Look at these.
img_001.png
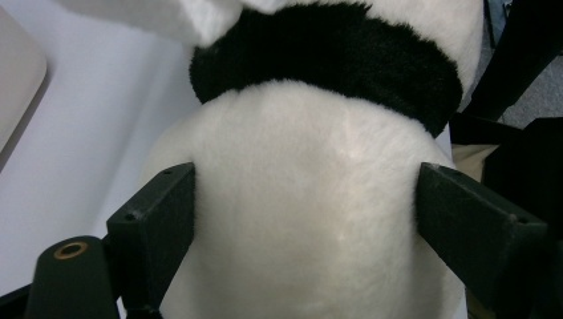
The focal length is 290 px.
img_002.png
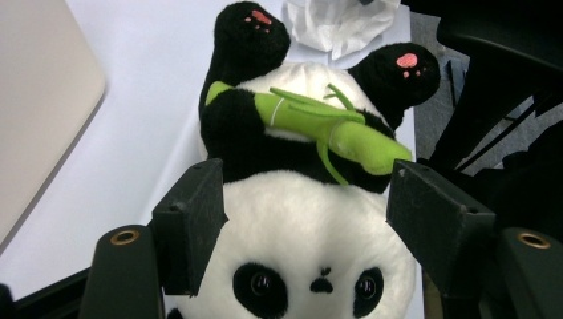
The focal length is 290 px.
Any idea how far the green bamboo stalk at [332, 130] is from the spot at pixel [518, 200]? Around 304 millimetres
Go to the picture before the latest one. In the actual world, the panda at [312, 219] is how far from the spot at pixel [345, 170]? Around 17 millimetres
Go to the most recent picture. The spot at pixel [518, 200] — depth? Around 321 millimetres
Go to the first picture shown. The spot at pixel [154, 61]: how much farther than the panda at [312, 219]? Around 161 millimetres
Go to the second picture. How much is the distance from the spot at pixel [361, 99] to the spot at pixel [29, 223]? Around 268 millimetres
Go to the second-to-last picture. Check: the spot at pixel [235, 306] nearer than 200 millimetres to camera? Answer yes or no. Yes
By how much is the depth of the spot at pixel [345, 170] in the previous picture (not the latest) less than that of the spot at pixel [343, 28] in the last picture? 266 millimetres
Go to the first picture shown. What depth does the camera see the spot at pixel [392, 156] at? Around 85 millimetres
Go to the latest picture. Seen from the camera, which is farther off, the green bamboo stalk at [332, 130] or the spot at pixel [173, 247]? The green bamboo stalk at [332, 130]
